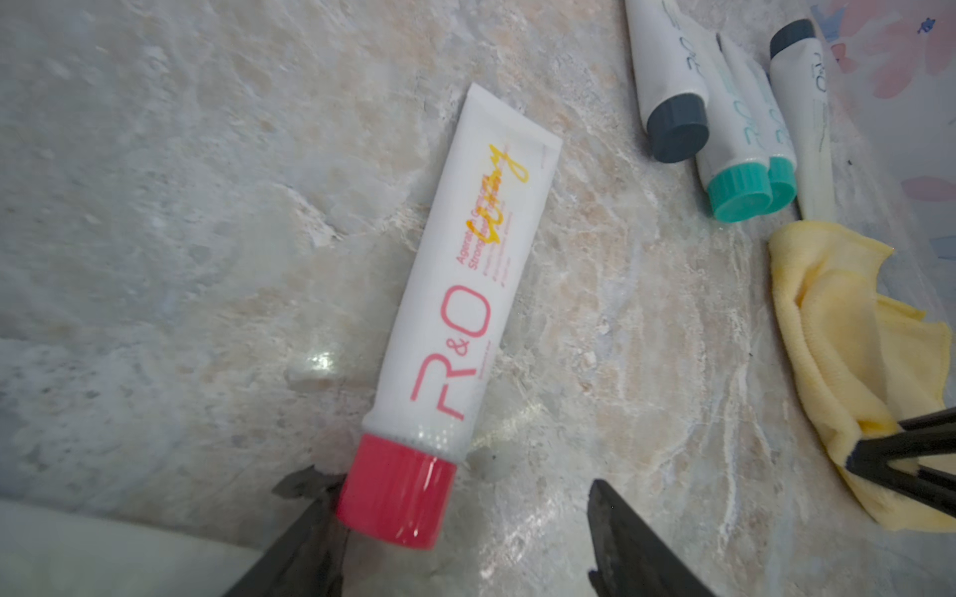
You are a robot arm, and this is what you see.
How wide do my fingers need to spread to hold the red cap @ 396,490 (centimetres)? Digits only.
2.7

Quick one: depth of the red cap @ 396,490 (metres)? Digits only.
0.082

